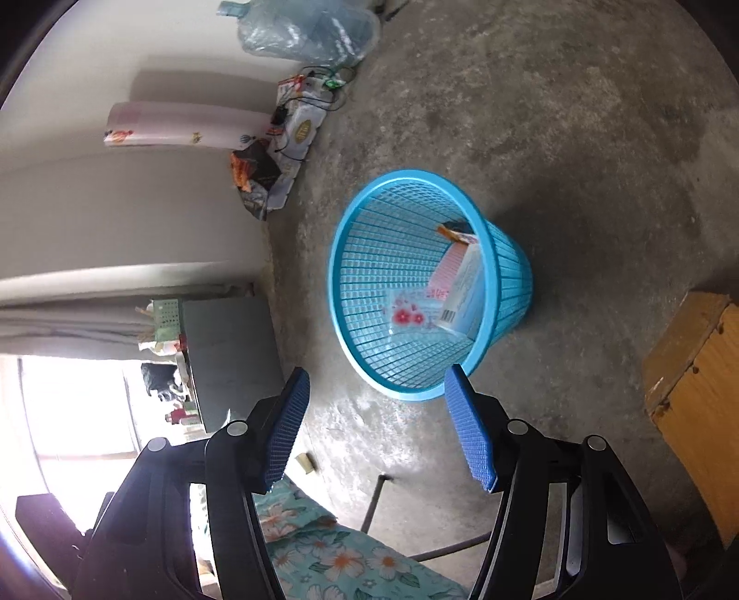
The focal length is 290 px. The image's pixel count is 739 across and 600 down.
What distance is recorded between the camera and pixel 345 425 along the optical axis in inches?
32.34

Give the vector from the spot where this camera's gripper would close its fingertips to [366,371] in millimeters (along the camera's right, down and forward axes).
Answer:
(-16, 47, 215)

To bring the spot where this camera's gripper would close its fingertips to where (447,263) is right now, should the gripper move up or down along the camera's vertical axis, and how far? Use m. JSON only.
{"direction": "up", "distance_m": 0.100}

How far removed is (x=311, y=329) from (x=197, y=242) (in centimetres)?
64.1

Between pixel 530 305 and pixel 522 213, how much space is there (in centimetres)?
14.5

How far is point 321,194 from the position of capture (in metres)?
0.83

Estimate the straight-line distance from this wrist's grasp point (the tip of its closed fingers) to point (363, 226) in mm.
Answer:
301

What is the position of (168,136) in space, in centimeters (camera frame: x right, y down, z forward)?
(-77.7, -61.8, 69.4)

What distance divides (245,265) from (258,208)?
0.32 m

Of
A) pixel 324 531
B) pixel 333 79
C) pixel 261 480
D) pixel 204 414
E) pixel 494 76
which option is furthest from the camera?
pixel 204 414

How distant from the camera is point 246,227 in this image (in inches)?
45.47

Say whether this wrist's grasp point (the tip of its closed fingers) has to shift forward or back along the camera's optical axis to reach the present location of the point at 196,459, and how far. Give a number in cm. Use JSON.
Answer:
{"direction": "back", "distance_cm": 6.5}

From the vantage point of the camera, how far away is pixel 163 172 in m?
0.93

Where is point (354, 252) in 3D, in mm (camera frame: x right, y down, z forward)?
(-35, -75, 411)

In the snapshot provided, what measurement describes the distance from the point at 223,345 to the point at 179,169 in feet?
2.81

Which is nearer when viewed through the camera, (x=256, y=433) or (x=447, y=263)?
(x=256, y=433)

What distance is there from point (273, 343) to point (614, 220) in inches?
49.01

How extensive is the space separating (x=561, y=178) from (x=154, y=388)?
191.4 centimetres

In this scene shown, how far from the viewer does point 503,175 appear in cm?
40.2

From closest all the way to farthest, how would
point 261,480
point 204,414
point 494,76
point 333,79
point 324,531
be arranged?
point 261,480 → point 324,531 → point 494,76 → point 333,79 → point 204,414

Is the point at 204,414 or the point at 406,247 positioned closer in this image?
the point at 406,247

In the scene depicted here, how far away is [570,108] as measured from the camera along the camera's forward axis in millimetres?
286

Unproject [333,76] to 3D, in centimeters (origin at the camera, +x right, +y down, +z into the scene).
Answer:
(-14.2, -71.4, 67.3)

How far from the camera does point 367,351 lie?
0.38m

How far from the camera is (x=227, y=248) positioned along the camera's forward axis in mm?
1084

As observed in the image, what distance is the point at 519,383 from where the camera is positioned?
41.5 centimetres

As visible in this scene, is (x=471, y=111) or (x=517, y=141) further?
(x=471, y=111)
